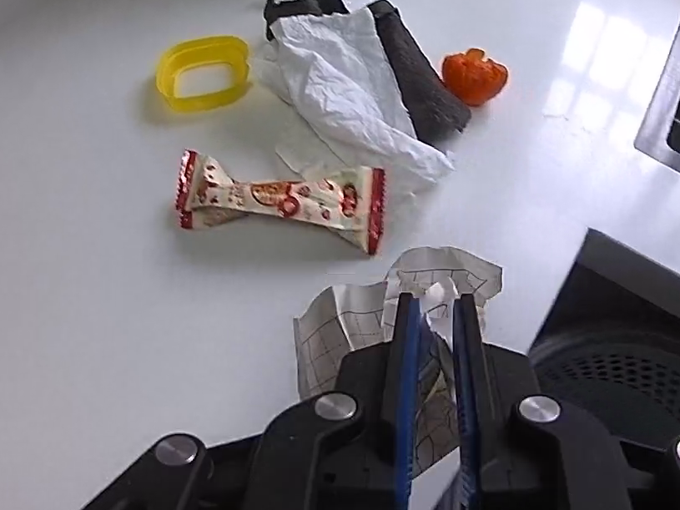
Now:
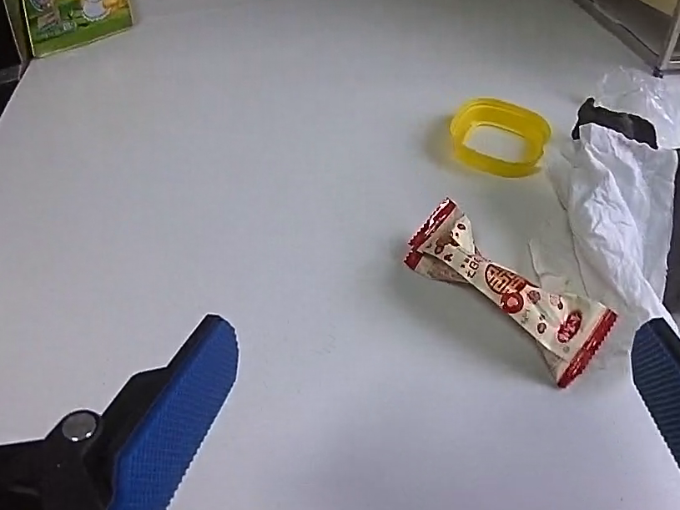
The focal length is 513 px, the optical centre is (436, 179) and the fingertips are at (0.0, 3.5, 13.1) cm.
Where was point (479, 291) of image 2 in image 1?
[256, 213]
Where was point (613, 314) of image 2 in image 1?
[380, 170]
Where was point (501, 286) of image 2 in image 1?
[272, 198]
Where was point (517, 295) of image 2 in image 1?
[289, 198]
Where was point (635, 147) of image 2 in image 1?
[327, 21]
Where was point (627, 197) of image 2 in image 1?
[340, 67]
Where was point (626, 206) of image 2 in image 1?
[343, 75]
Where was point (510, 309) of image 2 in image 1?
[290, 213]
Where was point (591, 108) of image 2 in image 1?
[274, 6]
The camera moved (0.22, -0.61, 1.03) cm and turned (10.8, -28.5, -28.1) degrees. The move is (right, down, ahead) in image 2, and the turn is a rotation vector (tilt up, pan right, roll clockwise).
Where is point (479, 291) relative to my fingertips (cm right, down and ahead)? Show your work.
Match in image 1: (256, 213)
Lens distortion: too large to triangulate
Estimated depth ≈ 28.9 cm
Right of the camera = (x - centre x) * depth / focal length = (479 - 436) * 28.9 / 513 = 2.4 cm
Down from the camera = (y - centre y) * depth / focal length = (291 - 179) * 28.9 / 513 = 6.3 cm
From the fingertips = (right, down, depth) - fingertips = (2.4, 6.3, 28.9) - (0.0, 3.5, 13.1) = (2.4, 2.8, 15.8) cm
Between the fingers? no
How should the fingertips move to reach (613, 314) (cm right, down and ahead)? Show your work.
Match in image 1: (380, 170)
Lens distortion: too large to triangulate
Estimated depth ≈ 25.2 cm
Right of the camera ≈ 9.4 cm
Down from the camera ≈ 7.1 cm
From the fingertips = (right, down, depth) - fingertips = (9.4, 7.1, 25.2) - (0.0, 3.5, 13.1) = (9.4, 3.6, 12.1) cm
Between the fingers? no
